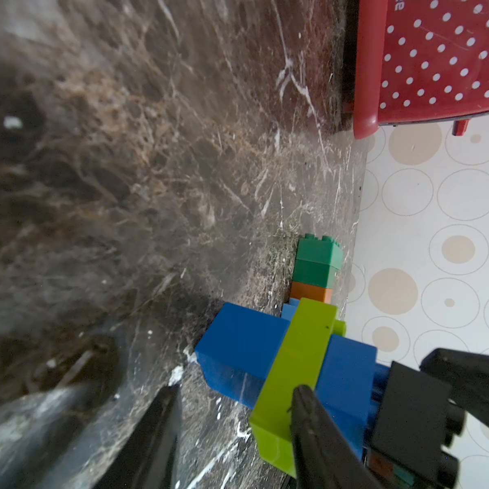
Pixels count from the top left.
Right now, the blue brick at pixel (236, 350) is 3.3 cm from the gripper tips.
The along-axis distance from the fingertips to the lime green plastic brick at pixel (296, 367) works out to 1.8 cm.
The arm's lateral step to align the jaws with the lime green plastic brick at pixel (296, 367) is 2.6 cm to the right.
